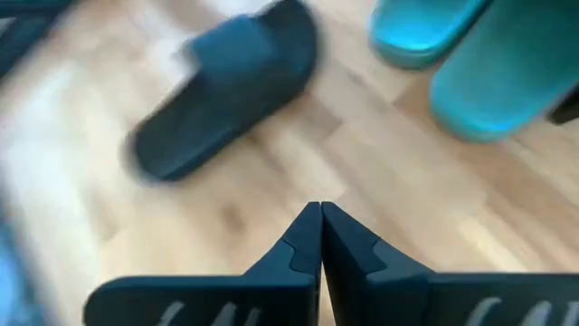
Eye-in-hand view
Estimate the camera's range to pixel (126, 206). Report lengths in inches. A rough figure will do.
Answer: 14 in or so.
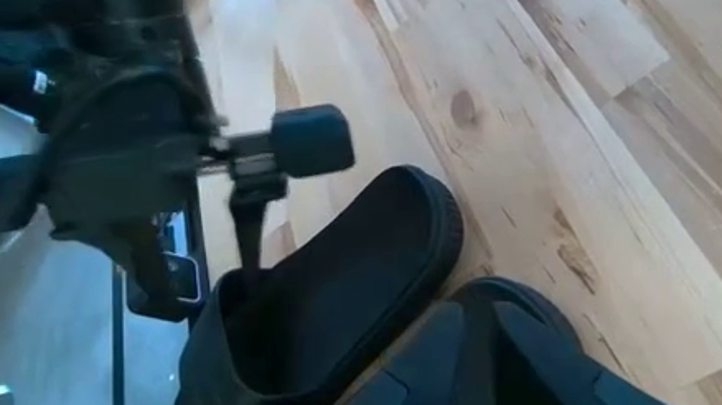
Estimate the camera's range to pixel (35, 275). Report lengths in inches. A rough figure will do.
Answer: 115 in or so.
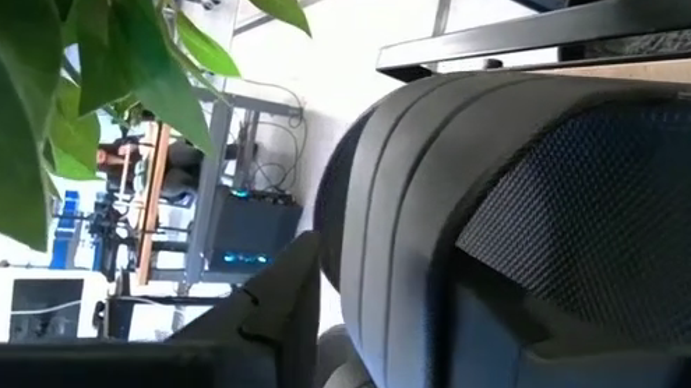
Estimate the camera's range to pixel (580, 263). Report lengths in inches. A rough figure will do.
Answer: 5 in or so.
